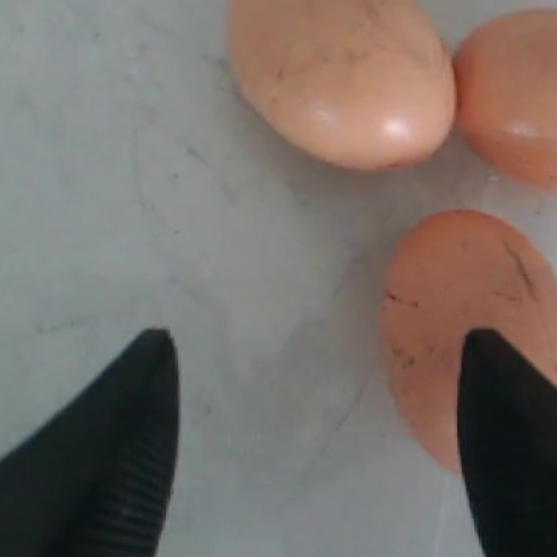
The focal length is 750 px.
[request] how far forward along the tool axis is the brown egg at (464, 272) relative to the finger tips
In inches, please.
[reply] Approx. 1.8 in.
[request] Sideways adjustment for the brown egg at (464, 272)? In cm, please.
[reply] About 3.0 cm to the right, I think.
